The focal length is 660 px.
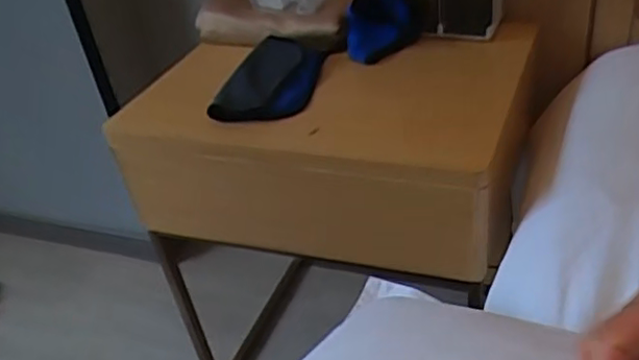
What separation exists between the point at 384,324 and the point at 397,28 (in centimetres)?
63.9

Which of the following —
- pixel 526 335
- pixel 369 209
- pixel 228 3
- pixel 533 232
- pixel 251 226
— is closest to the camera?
pixel 526 335

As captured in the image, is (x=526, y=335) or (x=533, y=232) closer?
(x=526, y=335)

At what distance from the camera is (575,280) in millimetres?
664

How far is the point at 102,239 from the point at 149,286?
183mm

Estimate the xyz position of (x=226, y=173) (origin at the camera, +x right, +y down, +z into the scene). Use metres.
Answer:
(-0.122, -0.006, 0.922)

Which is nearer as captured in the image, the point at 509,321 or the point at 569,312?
the point at 509,321

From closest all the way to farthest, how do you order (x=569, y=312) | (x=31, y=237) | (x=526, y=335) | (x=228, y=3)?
(x=526, y=335) → (x=569, y=312) → (x=228, y=3) → (x=31, y=237)

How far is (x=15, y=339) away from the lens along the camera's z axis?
60.70 inches

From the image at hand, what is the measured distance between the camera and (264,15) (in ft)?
3.740

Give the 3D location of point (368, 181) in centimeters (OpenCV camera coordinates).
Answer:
(6.3, 0.2, 83.1)

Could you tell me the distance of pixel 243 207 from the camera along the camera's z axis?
3.114 ft

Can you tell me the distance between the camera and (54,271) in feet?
5.466

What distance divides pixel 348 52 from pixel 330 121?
17.9 cm

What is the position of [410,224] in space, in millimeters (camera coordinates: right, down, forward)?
(119, 59, 847)

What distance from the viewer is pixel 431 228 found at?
0.842 meters

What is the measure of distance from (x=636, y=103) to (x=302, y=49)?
0.494 m

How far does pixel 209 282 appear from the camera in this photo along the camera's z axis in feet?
4.903

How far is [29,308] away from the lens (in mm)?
1600

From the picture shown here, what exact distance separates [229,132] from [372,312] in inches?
16.55

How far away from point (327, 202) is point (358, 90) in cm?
20.3

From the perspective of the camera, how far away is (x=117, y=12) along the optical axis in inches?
49.51

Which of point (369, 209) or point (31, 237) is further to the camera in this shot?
point (31, 237)
